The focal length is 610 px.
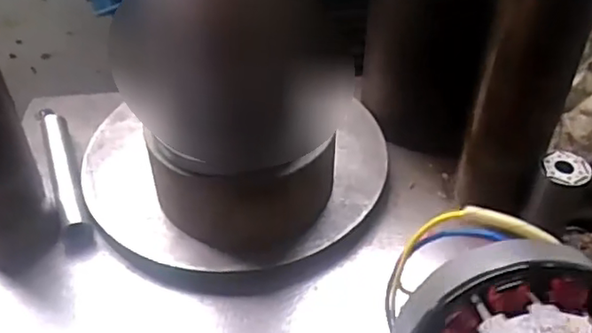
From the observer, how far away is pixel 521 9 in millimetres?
399

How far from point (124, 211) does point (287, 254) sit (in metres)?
0.140

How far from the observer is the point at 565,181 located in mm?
453

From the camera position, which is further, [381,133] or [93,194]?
[381,133]

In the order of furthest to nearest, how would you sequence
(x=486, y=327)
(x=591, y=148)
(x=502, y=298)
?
(x=591, y=148)
(x=486, y=327)
(x=502, y=298)

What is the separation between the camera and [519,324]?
443 millimetres

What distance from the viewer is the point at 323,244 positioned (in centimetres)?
47.3

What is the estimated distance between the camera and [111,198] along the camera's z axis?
510 millimetres

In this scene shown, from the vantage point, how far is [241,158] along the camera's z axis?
485mm

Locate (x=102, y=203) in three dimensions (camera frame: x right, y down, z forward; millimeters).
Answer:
(-159, 30, 504)

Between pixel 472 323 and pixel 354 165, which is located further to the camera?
pixel 354 165

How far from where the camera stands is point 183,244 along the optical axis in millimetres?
474

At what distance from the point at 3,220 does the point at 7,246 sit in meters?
0.022

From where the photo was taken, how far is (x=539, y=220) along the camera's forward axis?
1.542 feet

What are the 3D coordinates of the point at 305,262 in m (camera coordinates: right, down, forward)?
(0.007, 0.076, 0.483)

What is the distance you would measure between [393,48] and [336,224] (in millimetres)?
171

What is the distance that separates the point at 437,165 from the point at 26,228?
1.152ft

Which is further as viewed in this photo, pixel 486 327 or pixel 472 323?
pixel 486 327

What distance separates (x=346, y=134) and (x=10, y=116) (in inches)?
10.86

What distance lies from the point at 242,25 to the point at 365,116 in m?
0.158

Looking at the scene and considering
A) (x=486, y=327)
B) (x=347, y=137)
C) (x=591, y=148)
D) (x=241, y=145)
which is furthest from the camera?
(x=591, y=148)

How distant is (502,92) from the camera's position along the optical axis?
1.440 feet

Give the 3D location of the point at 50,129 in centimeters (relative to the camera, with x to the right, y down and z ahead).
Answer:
(-22.8, -3.4, 57.2)
